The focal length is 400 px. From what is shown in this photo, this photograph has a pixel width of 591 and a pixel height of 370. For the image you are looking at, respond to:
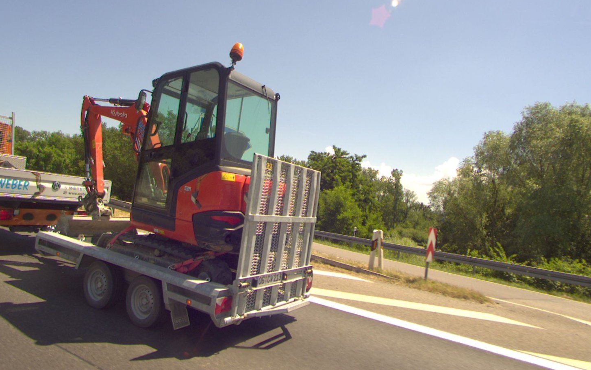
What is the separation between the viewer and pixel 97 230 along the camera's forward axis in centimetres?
627

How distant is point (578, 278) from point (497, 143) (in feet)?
77.1

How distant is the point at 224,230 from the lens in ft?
12.8

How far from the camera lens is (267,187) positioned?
3.72 meters

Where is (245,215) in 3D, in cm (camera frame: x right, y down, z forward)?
(-49, 28, 383)

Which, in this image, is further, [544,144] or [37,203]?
[544,144]

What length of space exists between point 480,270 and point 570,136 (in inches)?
708

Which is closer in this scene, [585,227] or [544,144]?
[585,227]

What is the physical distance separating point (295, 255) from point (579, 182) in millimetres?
34104

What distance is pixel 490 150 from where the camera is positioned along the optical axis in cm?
3521

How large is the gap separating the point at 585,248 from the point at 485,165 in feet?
34.3

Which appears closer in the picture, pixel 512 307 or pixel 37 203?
pixel 37 203

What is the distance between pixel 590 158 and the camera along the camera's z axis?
28486 mm

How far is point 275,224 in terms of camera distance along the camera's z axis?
143 inches

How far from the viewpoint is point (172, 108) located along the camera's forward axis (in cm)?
545

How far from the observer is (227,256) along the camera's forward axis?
429 cm

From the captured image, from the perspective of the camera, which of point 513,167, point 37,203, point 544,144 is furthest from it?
point 513,167

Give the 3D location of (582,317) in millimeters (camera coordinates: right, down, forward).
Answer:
(5800, 2588, 8357)

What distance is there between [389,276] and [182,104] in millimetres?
6197

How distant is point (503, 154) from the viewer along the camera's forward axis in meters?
34.8

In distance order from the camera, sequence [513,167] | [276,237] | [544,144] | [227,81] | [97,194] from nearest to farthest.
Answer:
1. [276,237]
2. [227,81]
3. [97,194]
4. [544,144]
5. [513,167]

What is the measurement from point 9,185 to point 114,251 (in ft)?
6.13

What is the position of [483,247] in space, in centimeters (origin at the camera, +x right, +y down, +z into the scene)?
(1656, 528, 3605)
